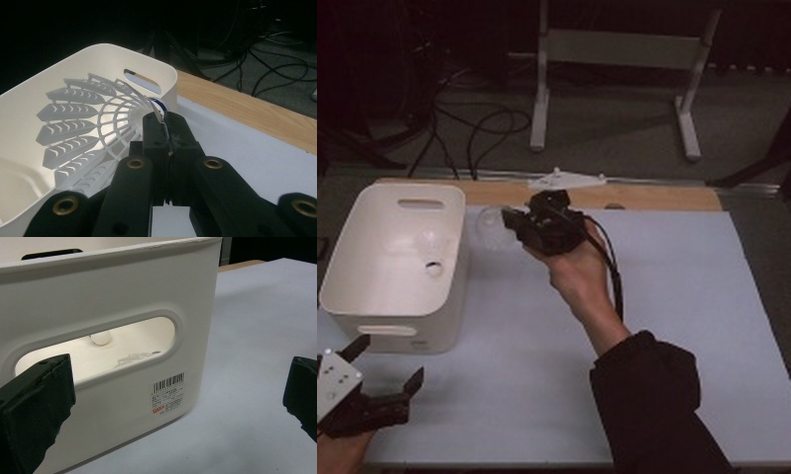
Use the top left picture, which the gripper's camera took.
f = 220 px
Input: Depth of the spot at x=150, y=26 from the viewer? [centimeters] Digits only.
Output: 147.8
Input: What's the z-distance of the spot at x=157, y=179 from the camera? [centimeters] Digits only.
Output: 8.3
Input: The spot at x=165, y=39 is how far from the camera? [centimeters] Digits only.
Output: 151.0
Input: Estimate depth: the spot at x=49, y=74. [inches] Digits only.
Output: 12.1
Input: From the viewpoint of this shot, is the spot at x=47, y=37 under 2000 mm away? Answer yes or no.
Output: Yes.
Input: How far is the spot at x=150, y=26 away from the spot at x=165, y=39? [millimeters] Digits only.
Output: 144
